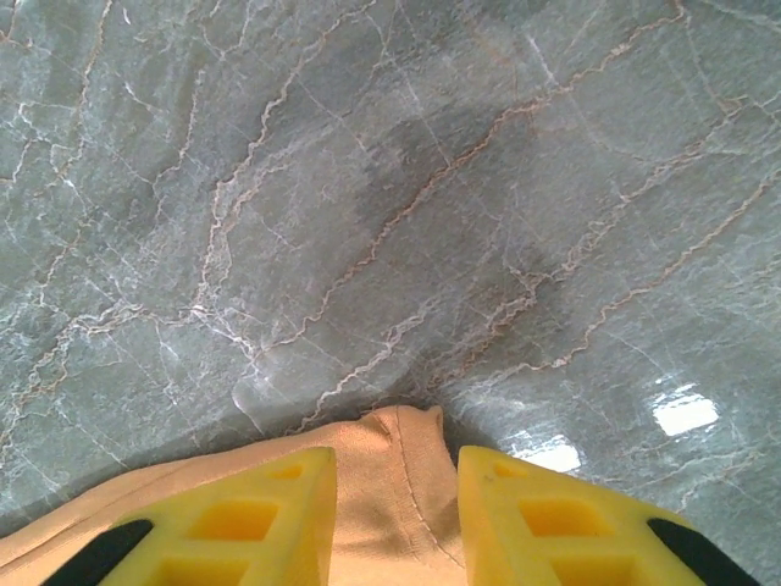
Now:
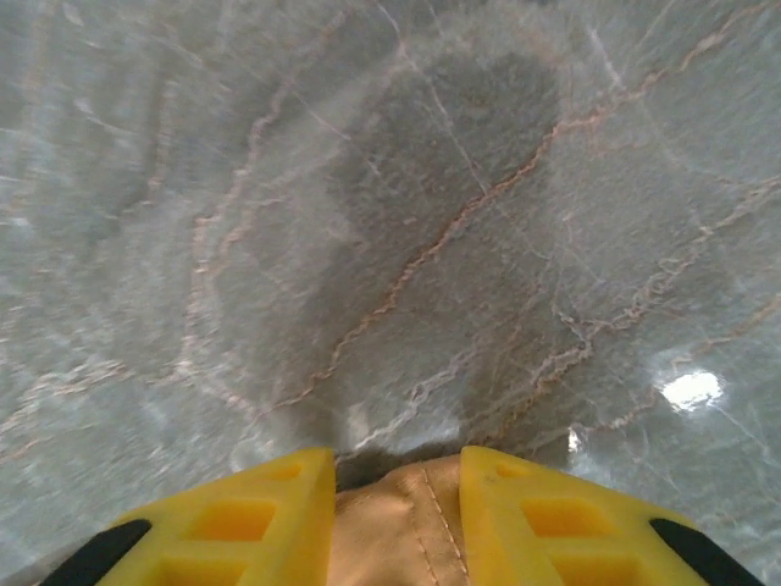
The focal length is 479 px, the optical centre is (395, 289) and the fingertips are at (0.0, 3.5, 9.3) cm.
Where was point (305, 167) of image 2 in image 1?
[305, 142]
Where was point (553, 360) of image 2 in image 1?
[504, 307]
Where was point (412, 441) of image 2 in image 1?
[387, 378]
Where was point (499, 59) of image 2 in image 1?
[460, 58]
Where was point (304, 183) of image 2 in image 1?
[304, 155]
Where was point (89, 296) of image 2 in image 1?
[121, 247]
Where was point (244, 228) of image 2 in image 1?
[254, 191]
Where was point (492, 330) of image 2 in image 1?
[454, 280]
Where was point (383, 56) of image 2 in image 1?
[370, 54]
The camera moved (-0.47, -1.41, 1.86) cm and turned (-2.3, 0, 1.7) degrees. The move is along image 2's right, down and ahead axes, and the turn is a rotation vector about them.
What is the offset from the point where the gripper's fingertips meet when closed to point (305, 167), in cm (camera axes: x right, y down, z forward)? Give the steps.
Match in image 1: (305, 142)
Lens distortion: small
Without the rotation = (305, 142) rotated by (2.3, 0, -1.7) degrees = (299, 123)
Shift in y = 123 − 167 = -44 px
Pixels from centre = 123 − 289 = -166 px
Depth = (focal length × move down − pixels from centre × move ahead) ÷ shift = (479 × (-1.41) − (-166) × 1.86) ÷ (-44) = (-675.39 − (-308.76)) ÷ (-44) = -366.63 ÷ (-44) = 8.3 cm
Right of the camera = (x − centre x) × depth ÷ focal length = (305 − 395) × 8.3 ÷ 479 = -1.6 cm
Down from the camera = (y − centre y) × depth ÷ focal length = (167 − 289) × 8.3 ÷ 479 = -2.1 cm
Offset = (right, down, depth) − fingertips = (-1.6, -2.1, 8.3) − (0.0, 3.5, 9.3) = (-1.6, -5.6, -1.0) cm
Would closing now pinch that exact spot? no
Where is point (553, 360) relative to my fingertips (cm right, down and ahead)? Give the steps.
Match in image 1: (504, 307)
Lens distortion: small
Without the rotation = (504, 307) rotated by (2.3, 0, -1.7) degrees = (504, 285)
Shift in y = 285 − 360 = -75 px
Pixels from centre = 285 − 289 = -4 px
Depth = (focal length × move down − pixels from centre × move ahead) ÷ shift = (479 × (-1.41) − (-4) × 1.86) ÷ (-75) = (-675.39 − (-7.44)) ÷ (-75) = -667.95 ÷ (-75) = 8.9 cm
Right of the camera = (x − centre x) × depth ÷ focal length = (553 − 395) × 8.9 ÷ 479 = 2.9 cm
Down from the camera = (y − centre y) × depth ÷ focal length = (360 − 289) × 8.9 ÷ 479 = 1.3 cm
Offset = (right, down, depth) − fingertips = (2.9, 1.3, 8.9) − (0.0, 3.5, 9.3) = (2.9, -2.2, -0.4) cm
Would closing now pinch that exact spot? no
